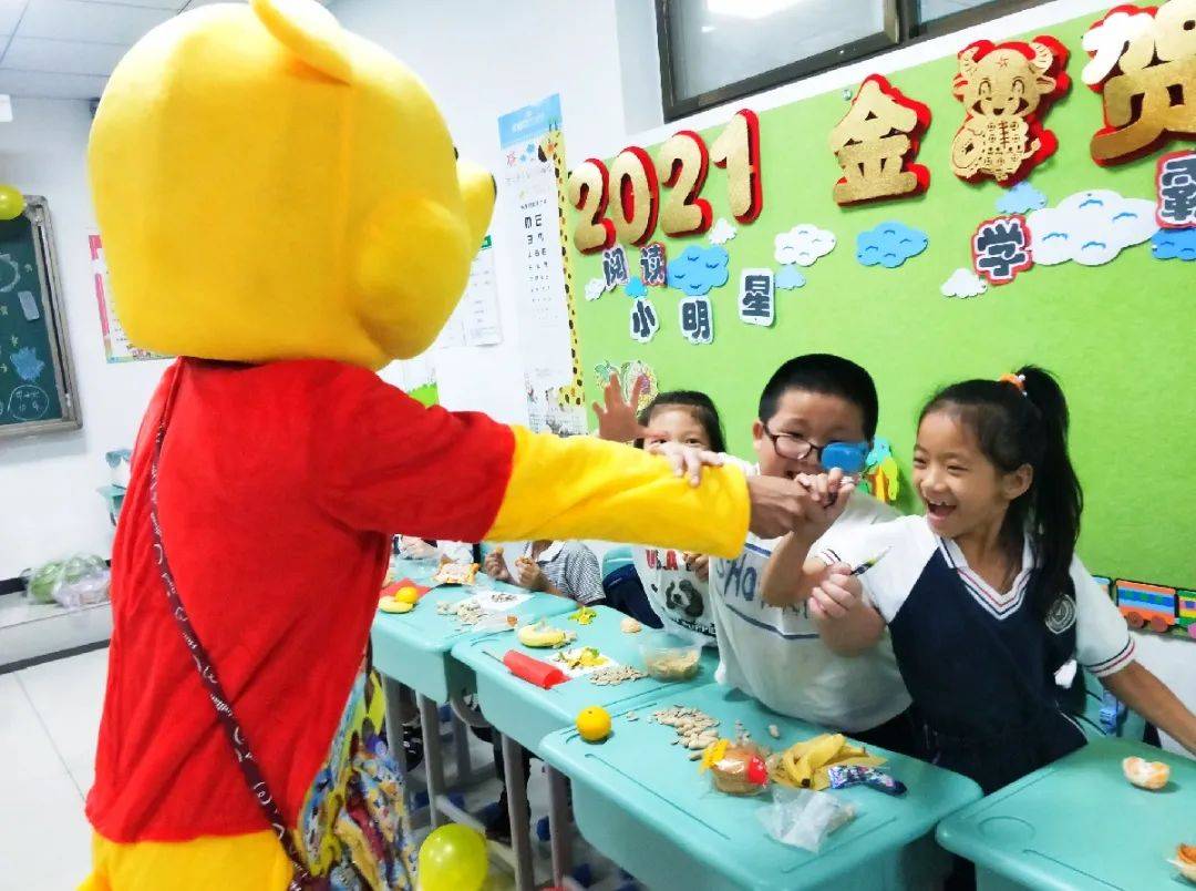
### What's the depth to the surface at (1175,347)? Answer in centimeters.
196 cm.

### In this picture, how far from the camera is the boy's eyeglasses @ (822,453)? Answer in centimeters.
189 cm.

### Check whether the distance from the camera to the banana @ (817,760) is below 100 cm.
No.

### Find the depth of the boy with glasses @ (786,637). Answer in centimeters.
195 cm.

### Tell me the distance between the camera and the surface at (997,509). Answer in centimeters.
184 cm.

